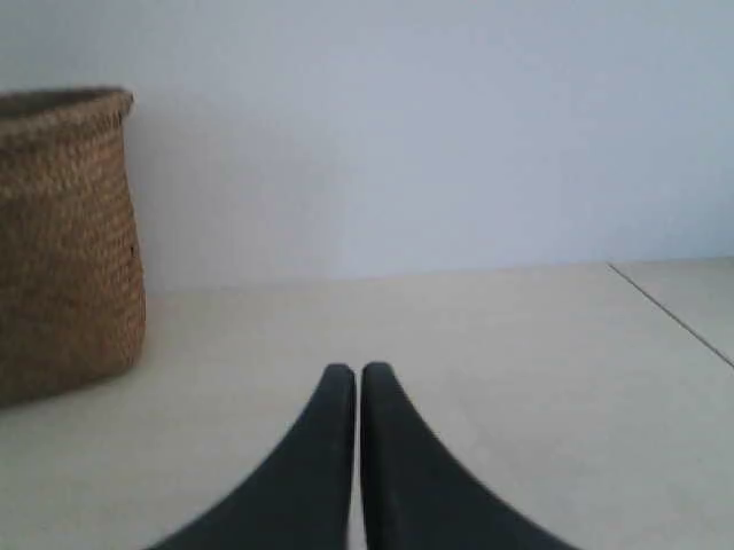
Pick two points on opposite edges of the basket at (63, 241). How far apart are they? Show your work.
Actual size ≈ 28.3 cm
Opposite edges: (72, 89), (72, 390)
Apparent size = 390 - 89 = 301 px
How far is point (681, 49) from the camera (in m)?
0.602
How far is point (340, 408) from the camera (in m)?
0.094
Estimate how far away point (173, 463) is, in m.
0.420
